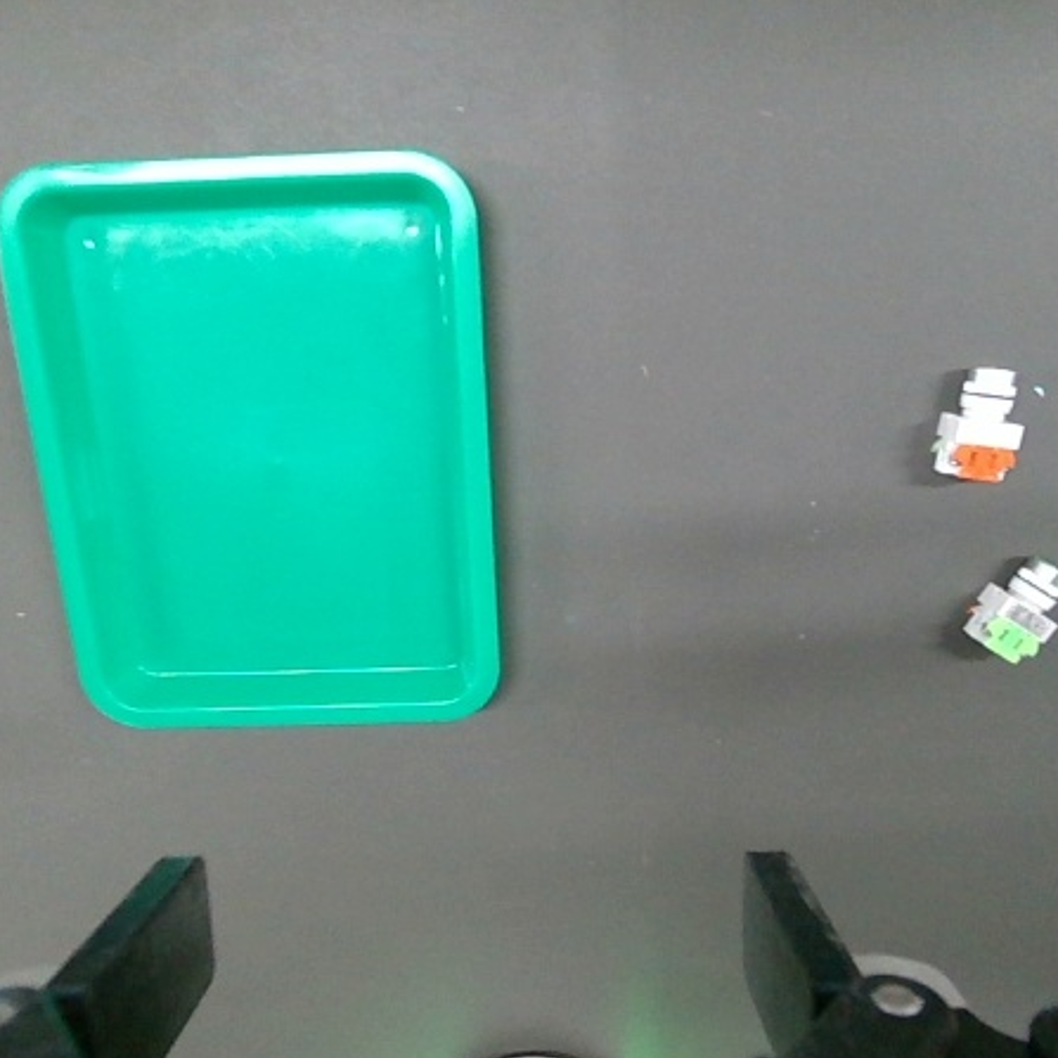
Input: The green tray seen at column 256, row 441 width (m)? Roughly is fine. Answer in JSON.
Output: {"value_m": 0.27}
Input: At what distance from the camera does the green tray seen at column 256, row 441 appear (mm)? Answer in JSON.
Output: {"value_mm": 553}
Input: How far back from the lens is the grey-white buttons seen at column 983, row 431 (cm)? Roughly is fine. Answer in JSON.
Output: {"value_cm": 52}
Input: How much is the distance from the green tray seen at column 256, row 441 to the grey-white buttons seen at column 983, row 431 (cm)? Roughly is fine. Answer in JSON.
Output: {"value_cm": 43}
